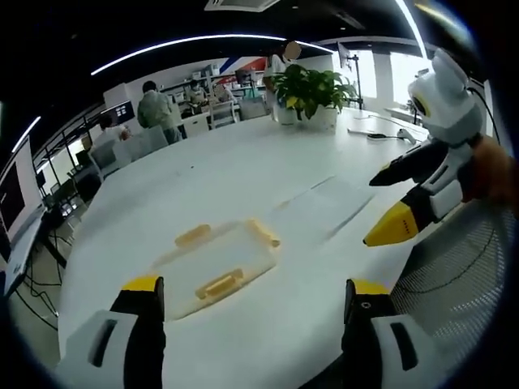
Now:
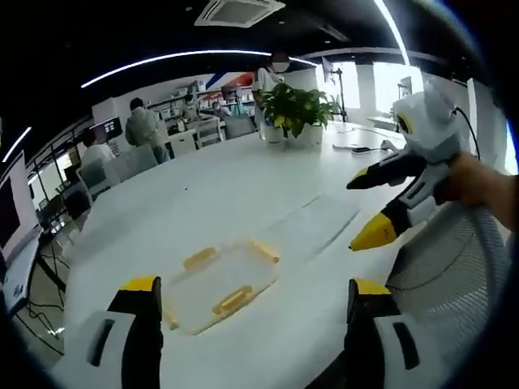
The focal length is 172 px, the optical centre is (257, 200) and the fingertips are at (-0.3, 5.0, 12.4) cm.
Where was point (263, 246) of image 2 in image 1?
[263, 227]
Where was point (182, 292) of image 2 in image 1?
[172, 272]
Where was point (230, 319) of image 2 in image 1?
[218, 305]
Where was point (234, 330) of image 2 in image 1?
[221, 317]
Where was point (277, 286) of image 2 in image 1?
[275, 272]
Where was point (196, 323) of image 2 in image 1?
[180, 307]
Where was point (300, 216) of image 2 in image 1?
[308, 198]
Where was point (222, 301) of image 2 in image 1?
[207, 285]
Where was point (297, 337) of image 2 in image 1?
[290, 333]
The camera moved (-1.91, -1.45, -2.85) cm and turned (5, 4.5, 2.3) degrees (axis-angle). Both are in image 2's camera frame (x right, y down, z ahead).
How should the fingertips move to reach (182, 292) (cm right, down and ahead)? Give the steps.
Same point in image 1: (172, 272)
Lens distortion: large, but it mostly cancels out here
Corrected for the turn = (172, 272) rotated by (-5, -4.5, -2.3) degrees = (154, 298)
Shift in x = 154 - 182 = -28 px
Pixels from centre = 154 - 257 = -103 px
Depth = (focal length * move right - pixels from centre * move ahead) / shift = (172 * (-1.91) - (-103) * (-2.85)) / (-28) = (-328.52 - 293.55) / (-28) = -622.07 / (-28) = 22.2 cm
Right of the camera ~ -11.6 cm
Down from the camera ~ 14.3 cm
From the fingertips = (right, down, depth) - fingertips = (-11.6, 14.3, 22.2) - (-0.3, 5.0, 12.4) = (-11.3, 9.3, 9.8) cm
Is that point where the fingertips would close? no
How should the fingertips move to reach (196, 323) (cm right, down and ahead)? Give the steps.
Same point in image 1: (180, 307)
Lens distortion: large, but it mostly cancels out here
Corrected for the turn = (180, 307) rotated by (-5, -4.5, -2.3) degrees = (163, 338)
Shift in x = 163 - 196 = -33 px
Pixels from centre = 163 - 257 = -94 px
Depth = (focal length * move right - pixels from centre * move ahead) / shift = (172 * (-1.91) - (-94) * (-2.85)) / (-33) = (-328.52 - 267.9) / (-33) = -596.42 / (-33) = 18.1 cm
Right of the camera ~ -8.4 cm
Down from the camera ~ 17.1 cm
From the fingertips = (right, down, depth) - fingertips = (-8.4, 17.1, 18.1) - (-0.3, 5.0, 12.4) = (-8.1, 12.1, 5.7) cm
Is that point where the fingertips would close? no
